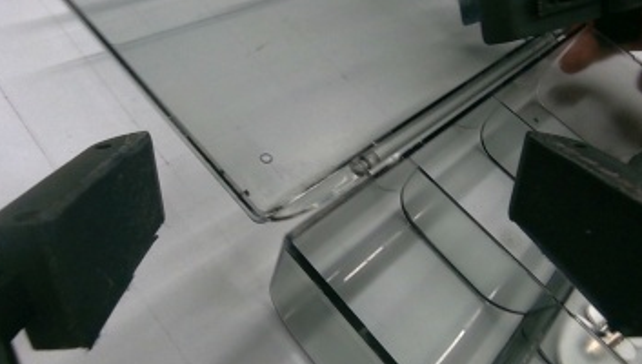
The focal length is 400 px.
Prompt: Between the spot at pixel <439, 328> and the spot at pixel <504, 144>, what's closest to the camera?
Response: the spot at pixel <439, 328>

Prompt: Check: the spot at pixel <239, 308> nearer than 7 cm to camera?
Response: nope

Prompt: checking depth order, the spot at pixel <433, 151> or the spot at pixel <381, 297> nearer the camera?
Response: the spot at pixel <381, 297>

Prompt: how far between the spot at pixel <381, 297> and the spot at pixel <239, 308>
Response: 4.6 cm

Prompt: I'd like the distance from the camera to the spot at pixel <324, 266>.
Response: 13.2 cm

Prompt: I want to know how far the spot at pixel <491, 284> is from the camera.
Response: 14.6 cm

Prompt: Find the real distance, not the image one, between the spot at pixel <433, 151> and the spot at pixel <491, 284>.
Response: 5.9 cm

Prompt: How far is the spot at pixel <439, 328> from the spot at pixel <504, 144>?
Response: 9.9 cm

